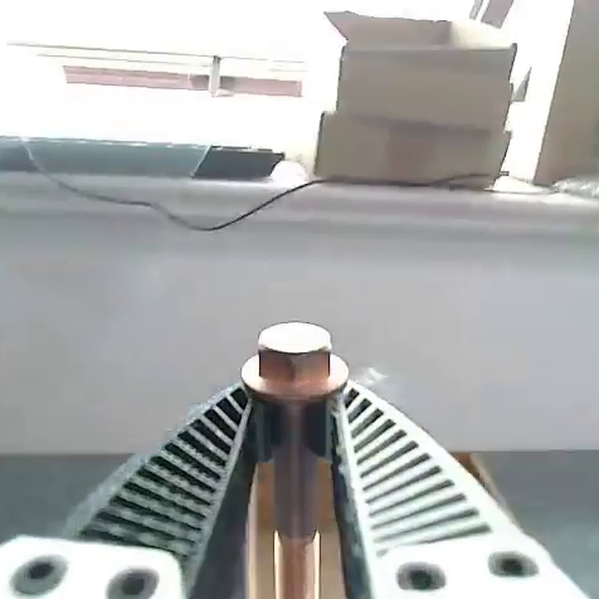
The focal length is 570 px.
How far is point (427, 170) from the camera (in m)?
0.439
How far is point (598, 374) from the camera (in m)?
0.570
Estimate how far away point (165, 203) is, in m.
0.451
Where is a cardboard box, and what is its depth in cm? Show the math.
Location: (356, 147)
Opposite edges: (318, 144), (502, 159)
Apparent span = sqrt((502 - 318)^2 + (159 - 144)^2) = 185 px
Physical span: about 14.4 cm
Depth = focal length * physical span / apparent span = 570 * 14.4 / 185 = 44.4 cm
